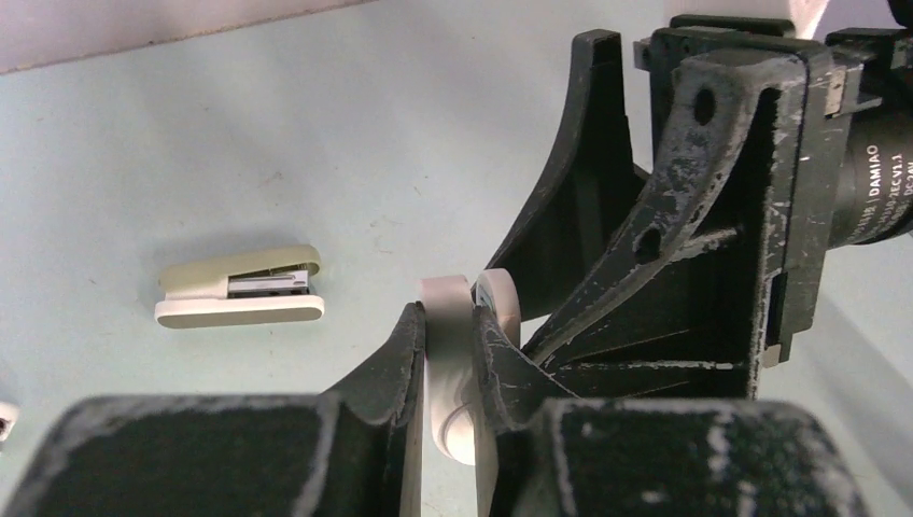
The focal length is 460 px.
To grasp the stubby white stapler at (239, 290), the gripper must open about 5 cm.
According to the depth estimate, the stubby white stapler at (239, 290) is 31 cm from the camera.
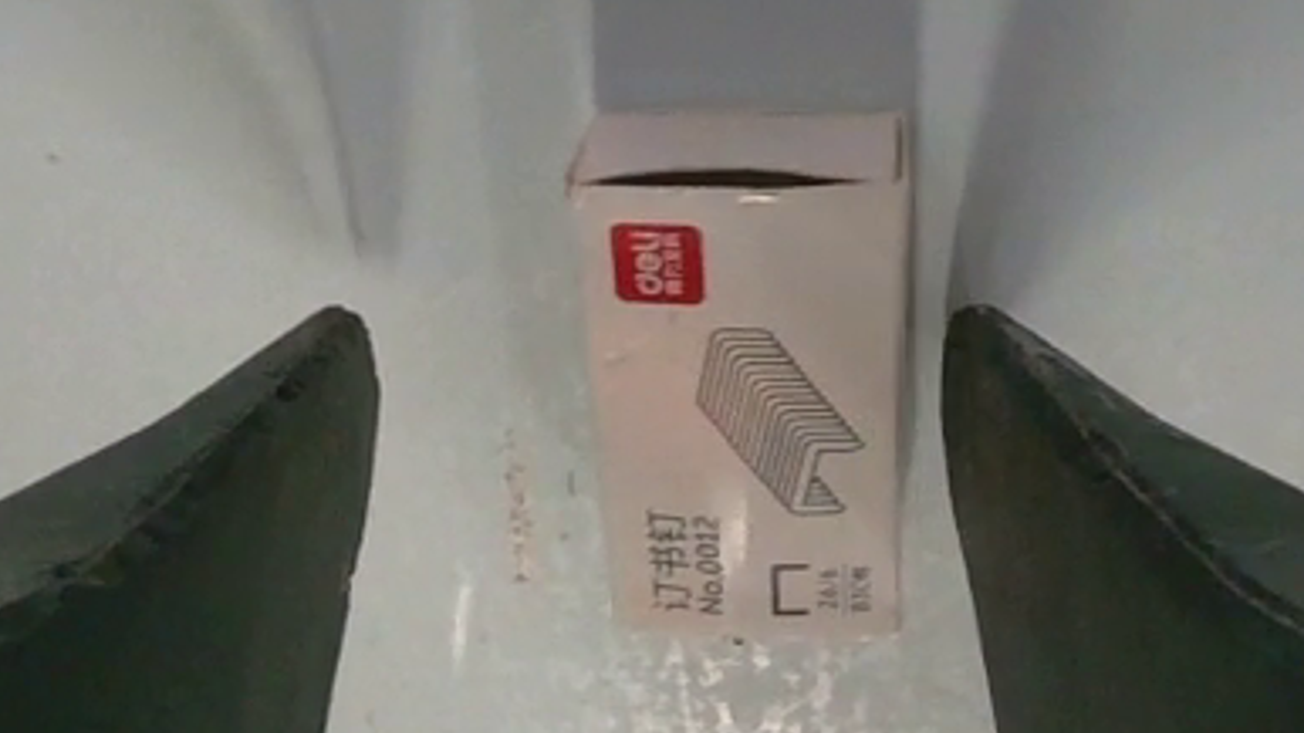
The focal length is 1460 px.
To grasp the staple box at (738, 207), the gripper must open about 3 cm.
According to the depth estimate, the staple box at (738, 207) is 13 cm from the camera.
